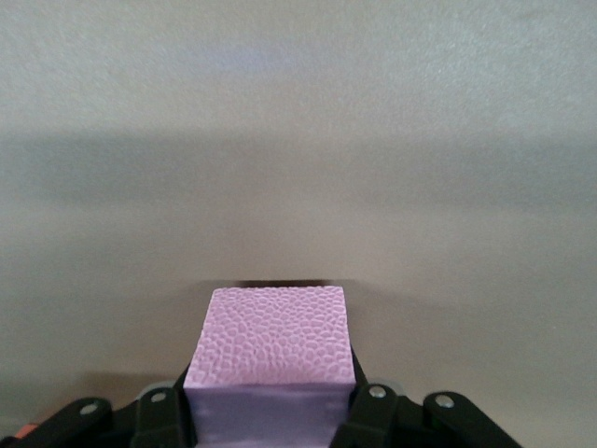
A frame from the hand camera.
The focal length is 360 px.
please estimate depth for the pale pink cube at pixel <271, 350>
Answer: 5.1 in
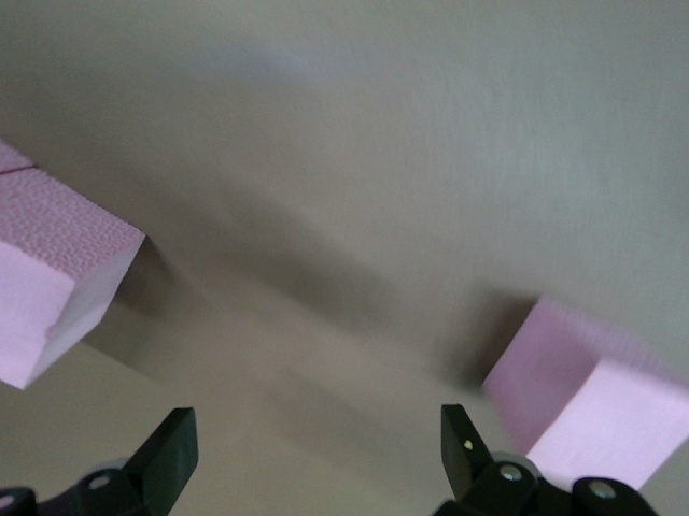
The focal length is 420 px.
please estimate depth for the pink block at pixel <48, 286>
Answer: 6.1 in
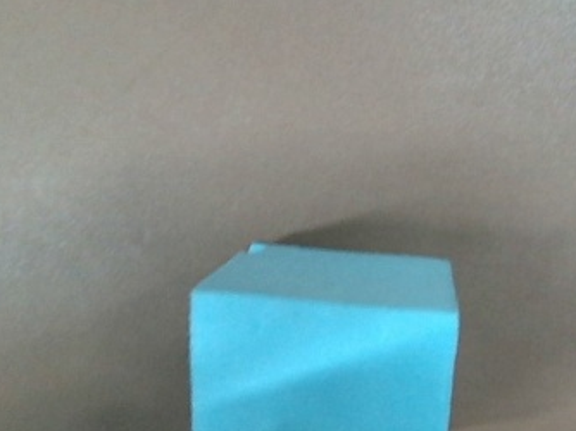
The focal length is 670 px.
please estimate depth for the point at <499, 187>
Answer: 7.6 in
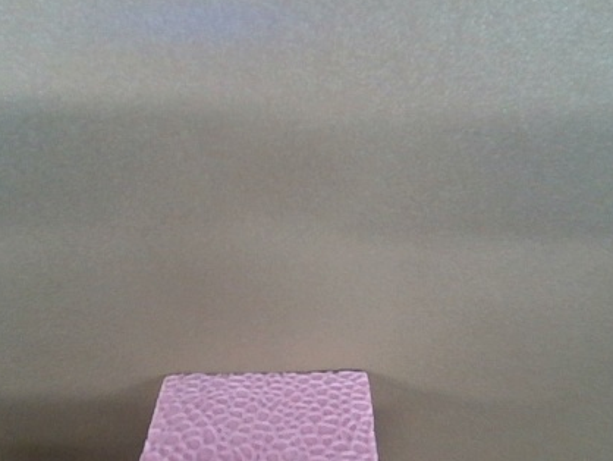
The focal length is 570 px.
please estimate depth for the point at <373, 309>
Answer: 6.3 in
